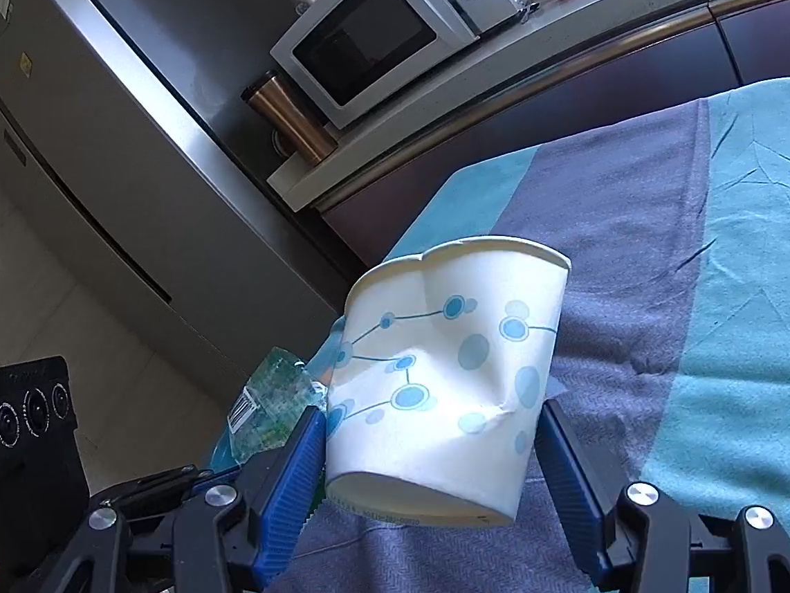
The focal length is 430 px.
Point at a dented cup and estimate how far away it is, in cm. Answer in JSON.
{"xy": [447, 383], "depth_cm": 10.7}
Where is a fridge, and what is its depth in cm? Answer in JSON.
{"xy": [101, 120], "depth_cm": 58.5}
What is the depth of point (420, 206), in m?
0.688
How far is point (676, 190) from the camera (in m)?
0.219
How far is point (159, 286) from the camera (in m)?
0.967
